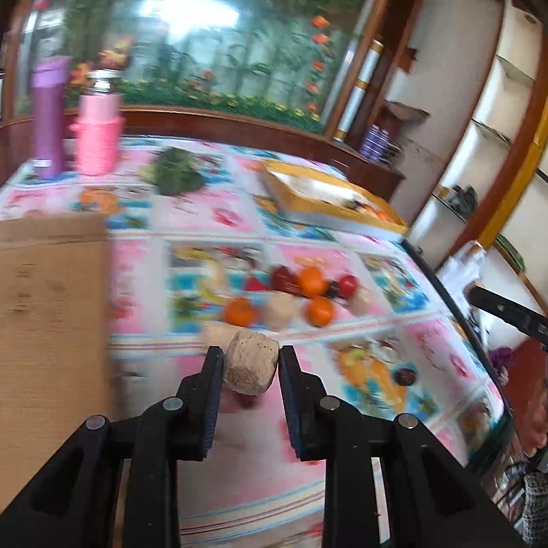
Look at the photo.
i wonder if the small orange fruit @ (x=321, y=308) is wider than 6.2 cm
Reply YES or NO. NO
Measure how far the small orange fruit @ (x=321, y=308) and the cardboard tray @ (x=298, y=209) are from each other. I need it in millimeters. 191
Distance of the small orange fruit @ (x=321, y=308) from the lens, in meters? 0.257
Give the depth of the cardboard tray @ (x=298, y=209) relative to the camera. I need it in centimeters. 38.6
